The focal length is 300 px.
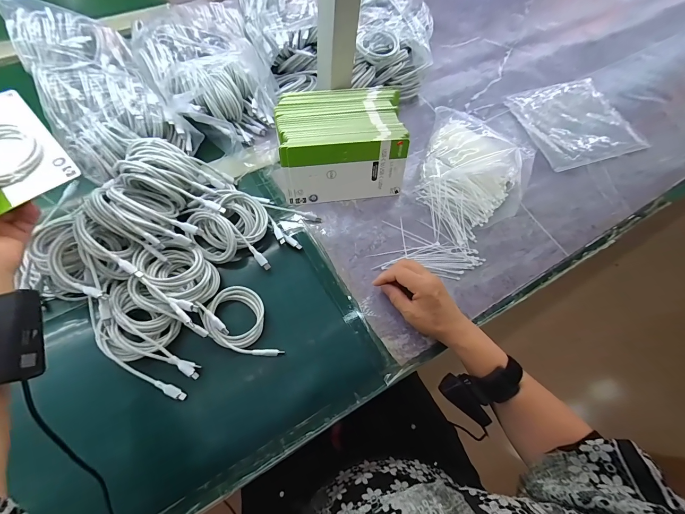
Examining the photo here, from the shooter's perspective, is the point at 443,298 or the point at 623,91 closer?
the point at 443,298

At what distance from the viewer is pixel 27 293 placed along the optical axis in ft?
0.844

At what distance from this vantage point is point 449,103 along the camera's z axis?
2.015ft

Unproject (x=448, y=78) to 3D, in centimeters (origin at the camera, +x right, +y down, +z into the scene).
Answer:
(23.2, -38.8, 66.3)

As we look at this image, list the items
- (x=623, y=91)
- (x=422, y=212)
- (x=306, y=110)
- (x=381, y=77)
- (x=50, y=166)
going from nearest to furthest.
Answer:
(x=50, y=166), (x=306, y=110), (x=422, y=212), (x=381, y=77), (x=623, y=91)

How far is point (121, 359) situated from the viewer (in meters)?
0.381

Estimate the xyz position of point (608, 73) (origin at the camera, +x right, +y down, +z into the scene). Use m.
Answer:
(0.616, -0.424, 0.705)

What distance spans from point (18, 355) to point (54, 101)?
42.9 centimetres

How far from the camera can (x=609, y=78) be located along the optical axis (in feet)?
2.287

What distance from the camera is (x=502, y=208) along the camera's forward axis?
0.501 meters

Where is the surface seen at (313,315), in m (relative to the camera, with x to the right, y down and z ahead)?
(-0.041, 0.083, 0.436)

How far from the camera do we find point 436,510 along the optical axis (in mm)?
270

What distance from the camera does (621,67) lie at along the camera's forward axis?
721 mm

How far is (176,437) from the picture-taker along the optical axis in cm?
36.8

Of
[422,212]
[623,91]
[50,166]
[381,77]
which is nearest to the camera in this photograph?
[50,166]

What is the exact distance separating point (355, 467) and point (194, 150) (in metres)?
0.548

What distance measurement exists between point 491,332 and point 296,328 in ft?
8.003

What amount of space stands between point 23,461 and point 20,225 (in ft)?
0.857

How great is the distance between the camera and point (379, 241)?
484mm

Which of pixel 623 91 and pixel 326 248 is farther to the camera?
pixel 623 91

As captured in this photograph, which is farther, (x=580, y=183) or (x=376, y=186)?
(x=580, y=183)

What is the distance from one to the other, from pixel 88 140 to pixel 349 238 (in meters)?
0.402

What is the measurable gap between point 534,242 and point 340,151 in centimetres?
35.0
